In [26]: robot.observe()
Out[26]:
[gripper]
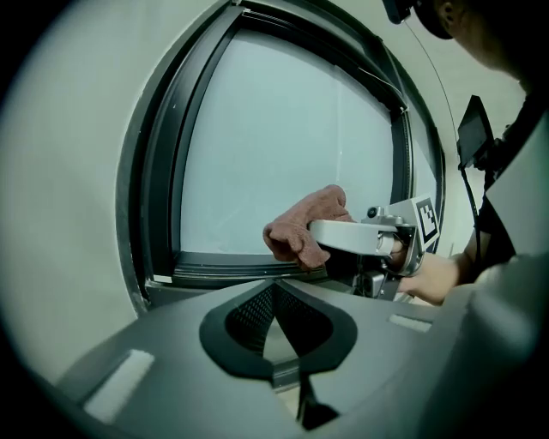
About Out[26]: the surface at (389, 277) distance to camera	5 inches
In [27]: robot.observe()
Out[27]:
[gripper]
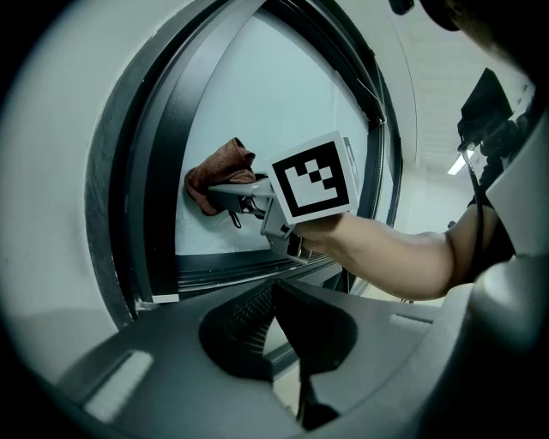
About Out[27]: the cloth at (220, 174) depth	7 inches
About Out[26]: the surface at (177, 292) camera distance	8 inches
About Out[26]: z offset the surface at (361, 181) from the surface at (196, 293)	8 inches
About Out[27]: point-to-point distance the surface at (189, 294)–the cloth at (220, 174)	7 inches
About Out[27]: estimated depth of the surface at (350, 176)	4 inches
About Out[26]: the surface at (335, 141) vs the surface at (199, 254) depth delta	4 inches
